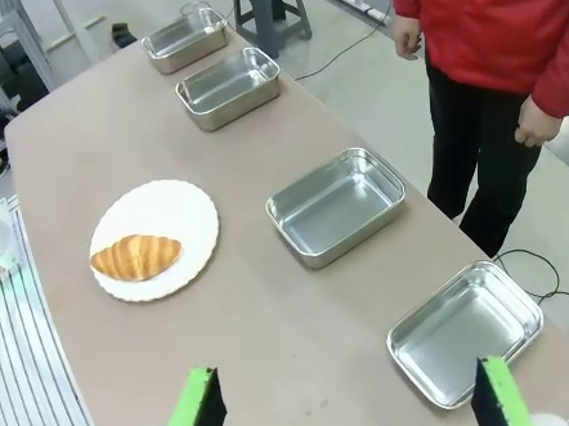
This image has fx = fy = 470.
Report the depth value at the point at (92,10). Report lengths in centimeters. 313.5cm
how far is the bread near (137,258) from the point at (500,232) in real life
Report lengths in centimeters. 110.4cm
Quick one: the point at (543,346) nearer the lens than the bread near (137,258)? yes
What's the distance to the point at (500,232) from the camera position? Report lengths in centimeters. 133.1cm
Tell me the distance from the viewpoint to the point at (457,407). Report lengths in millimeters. 511mm
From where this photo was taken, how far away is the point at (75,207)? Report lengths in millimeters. 814mm
